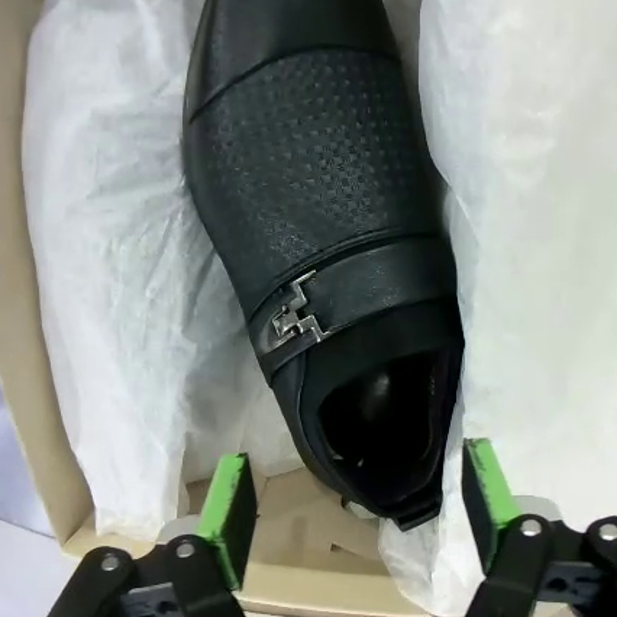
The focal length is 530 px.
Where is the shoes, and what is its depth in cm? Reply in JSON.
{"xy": [322, 202], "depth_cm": 18.9}
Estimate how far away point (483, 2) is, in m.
0.136
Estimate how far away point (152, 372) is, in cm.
23.4
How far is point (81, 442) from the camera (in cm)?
24.4
